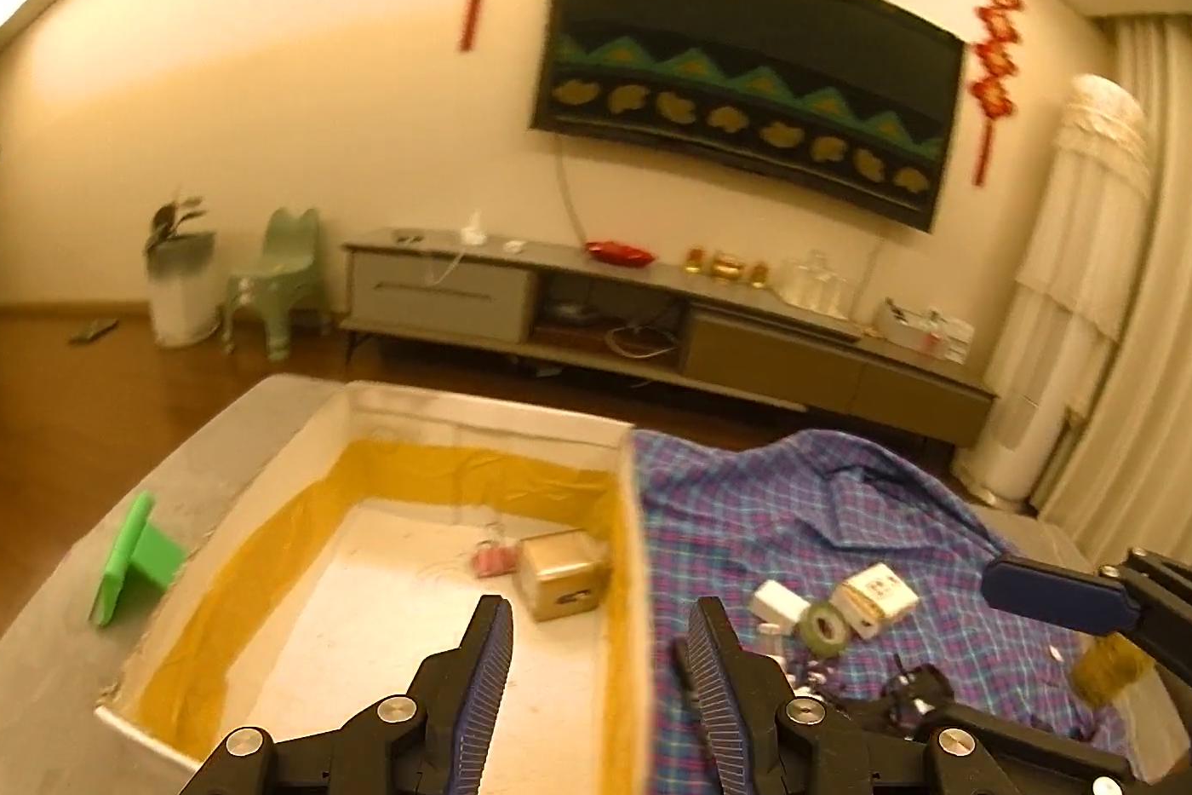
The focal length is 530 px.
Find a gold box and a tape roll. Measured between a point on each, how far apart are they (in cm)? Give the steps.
Gold box: pixel (563, 584), depth ≈ 35.0 cm
Tape roll: pixel (825, 630), depth ≈ 38.1 cm
Difference in the image plane ≈ 21.3 cm
Depth difference = 38.1 − 35.0 = 3.1 cm
Distance = √(difference in the image plane² + depth difference²) = √(21.3² + 3.1²) = 21.5 cm
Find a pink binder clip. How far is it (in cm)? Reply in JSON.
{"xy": [493, 561], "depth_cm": 39.5}
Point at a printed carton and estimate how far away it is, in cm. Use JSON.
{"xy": [876, 600], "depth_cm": 39.7}
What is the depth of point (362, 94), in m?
1.395
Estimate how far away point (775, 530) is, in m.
0.471
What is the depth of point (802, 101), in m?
1.260
